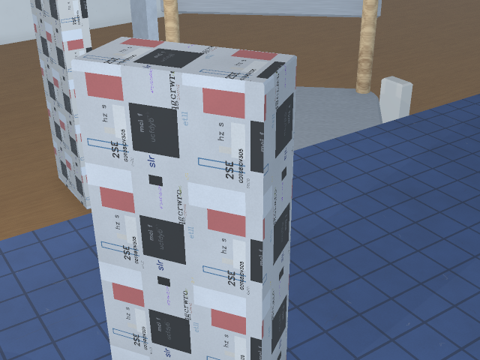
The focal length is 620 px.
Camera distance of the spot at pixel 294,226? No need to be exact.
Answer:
50 centimetres
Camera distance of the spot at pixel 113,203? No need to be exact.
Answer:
29 centimetres
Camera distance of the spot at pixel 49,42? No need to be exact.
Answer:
162 centimetres
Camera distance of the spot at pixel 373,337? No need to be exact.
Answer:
38 centimetres
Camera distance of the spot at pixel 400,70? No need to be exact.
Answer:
282 centimetres
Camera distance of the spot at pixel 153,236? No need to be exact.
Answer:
29 centimetres
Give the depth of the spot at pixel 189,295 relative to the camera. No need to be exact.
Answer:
30 centimetres
